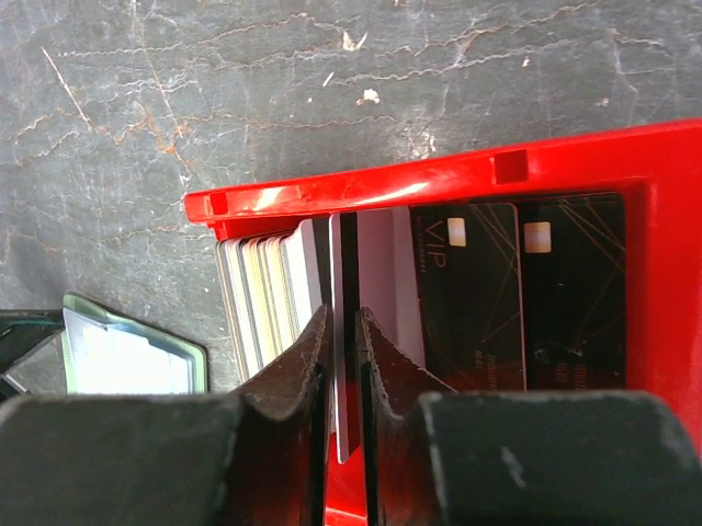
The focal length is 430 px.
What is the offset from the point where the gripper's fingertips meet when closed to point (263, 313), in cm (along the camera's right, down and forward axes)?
(-3.4, 0.4, 3.5)

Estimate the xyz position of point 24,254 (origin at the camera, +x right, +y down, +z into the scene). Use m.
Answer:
(-0.286, -0.009, 0.375)

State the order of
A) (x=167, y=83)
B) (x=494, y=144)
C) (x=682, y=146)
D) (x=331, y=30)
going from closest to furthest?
(x=682, y=146), (x=494, y=144), (x=331, y=30), (x=167, y=83)

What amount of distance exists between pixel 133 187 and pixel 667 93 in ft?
0.929

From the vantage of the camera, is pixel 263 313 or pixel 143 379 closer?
pixel 263 313

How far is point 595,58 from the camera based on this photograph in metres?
0.145

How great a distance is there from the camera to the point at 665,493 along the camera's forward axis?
0.098 feet

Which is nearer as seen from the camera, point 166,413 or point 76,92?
point 166,413

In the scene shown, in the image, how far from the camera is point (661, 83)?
138 millimetres

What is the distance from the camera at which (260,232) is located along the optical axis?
0.608 ft

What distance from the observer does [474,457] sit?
3.1 cm

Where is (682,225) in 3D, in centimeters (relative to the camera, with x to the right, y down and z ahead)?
(6.3, -0.7, 8.0)

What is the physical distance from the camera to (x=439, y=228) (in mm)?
157

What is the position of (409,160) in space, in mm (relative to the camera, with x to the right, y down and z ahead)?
(26, -45, 187)

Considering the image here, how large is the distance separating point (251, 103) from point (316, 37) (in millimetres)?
48

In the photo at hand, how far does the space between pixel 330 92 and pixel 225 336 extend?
6.32 inches

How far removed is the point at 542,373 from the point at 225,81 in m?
0.202

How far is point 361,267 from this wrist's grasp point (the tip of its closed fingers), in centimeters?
1.8

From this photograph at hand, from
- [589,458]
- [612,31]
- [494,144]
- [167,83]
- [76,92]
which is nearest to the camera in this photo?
[589,458]

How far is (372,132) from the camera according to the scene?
0.190 metres

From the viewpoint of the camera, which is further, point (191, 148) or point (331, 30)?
point (191, 148)

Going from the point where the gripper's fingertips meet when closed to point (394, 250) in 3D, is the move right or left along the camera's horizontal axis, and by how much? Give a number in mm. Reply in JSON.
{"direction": "right", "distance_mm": 19}

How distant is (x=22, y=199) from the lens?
1.162 ft

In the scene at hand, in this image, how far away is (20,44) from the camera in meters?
0.304

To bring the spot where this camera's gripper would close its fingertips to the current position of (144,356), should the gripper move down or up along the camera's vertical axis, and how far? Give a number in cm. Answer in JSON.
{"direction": "down", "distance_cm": 4.7}

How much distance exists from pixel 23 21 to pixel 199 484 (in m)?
0.388

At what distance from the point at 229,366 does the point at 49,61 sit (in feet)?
0.795
